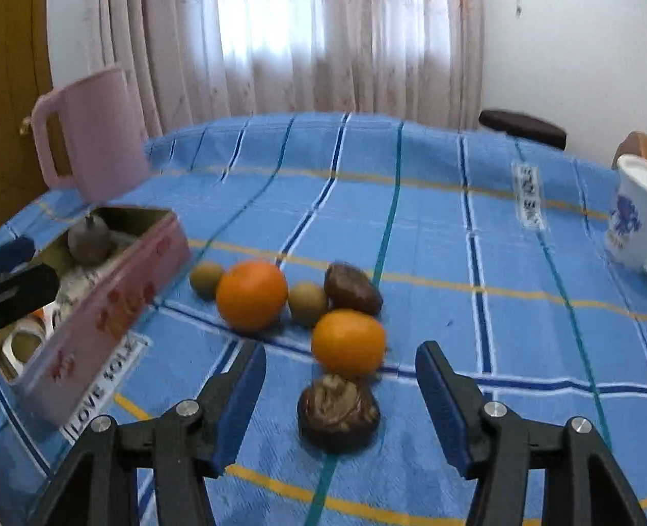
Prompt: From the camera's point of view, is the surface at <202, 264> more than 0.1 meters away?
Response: yes

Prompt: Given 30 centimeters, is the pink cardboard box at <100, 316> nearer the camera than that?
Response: yes

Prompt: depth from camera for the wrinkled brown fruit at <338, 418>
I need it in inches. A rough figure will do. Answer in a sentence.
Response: The distance between the lens and the wrinkled brown fruit at <338, 418> is 5 inches.

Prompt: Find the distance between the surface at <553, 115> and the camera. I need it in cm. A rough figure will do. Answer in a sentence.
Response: From where the picture was taken, the surface at <553, 115> is about 163 centimeters away.

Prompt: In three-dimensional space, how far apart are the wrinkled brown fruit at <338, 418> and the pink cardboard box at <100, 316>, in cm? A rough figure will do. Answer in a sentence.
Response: Between the wrinkled brown fruit at <338, 418> and the pink cardboard box at <100, 316>, the distance is 17 centimeters.

